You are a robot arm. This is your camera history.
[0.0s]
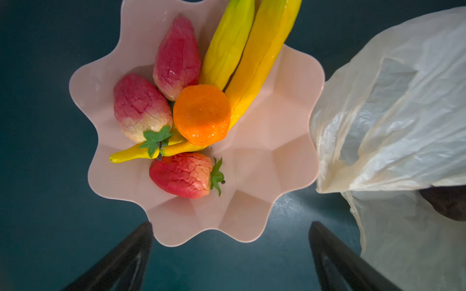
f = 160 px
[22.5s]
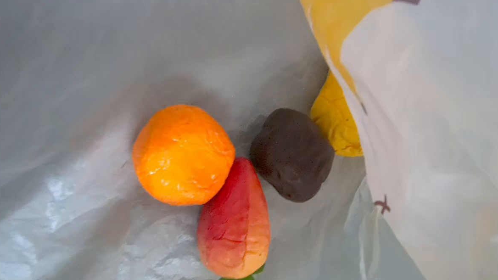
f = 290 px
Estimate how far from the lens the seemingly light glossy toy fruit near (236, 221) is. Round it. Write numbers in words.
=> Eighteen centimetres.
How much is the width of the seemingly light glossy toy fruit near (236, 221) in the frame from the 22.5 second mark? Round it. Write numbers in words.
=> Five centimetres.
